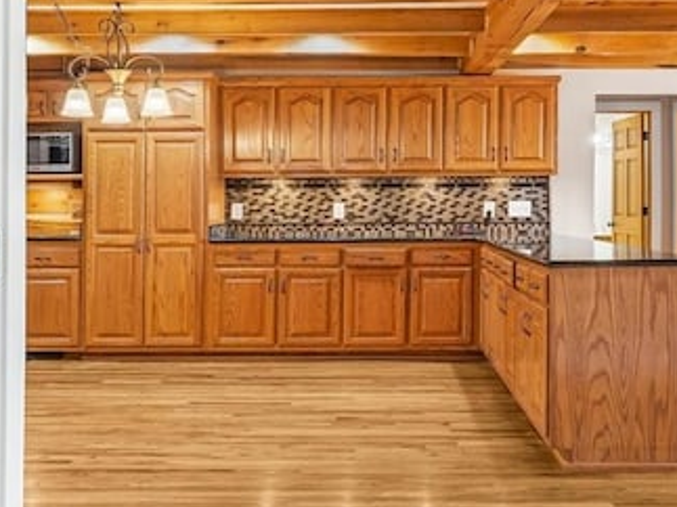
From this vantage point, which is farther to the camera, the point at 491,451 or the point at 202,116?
the point at 202,116

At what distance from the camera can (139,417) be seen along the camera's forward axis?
4769 mm

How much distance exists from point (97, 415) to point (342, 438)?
153cm

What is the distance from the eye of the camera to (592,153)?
23.5ft

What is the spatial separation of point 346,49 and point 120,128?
193cm

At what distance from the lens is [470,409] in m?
4.87

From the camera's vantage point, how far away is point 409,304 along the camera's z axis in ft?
21.1

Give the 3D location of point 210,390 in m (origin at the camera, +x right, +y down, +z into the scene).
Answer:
(-0.85, 0.92, 5.48)

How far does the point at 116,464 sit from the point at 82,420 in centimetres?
93

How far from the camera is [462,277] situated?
6.40 m

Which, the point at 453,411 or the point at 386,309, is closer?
the point at 453,411

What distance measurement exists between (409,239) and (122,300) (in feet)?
7.70

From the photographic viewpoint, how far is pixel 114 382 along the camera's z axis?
226 inches

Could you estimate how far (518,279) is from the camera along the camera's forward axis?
4668mm

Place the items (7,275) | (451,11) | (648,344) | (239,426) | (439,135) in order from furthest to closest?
1. (439,135)
2. (451,11)
3. (239,426)
4. (648,344)
5. (7,275)

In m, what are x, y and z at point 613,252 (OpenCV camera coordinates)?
(1.50, -0.01, 4.33)

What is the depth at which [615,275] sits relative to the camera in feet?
12.3

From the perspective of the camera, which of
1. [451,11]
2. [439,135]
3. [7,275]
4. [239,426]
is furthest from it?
[439,135]

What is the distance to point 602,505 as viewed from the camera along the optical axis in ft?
10.7

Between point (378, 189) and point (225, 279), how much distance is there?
1633 mm

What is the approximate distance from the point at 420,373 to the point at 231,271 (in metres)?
1.71

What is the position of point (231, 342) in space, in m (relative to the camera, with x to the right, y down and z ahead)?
(-0.84, 0.71, 6.48)

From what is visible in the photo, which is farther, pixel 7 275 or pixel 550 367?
pixel 550 367
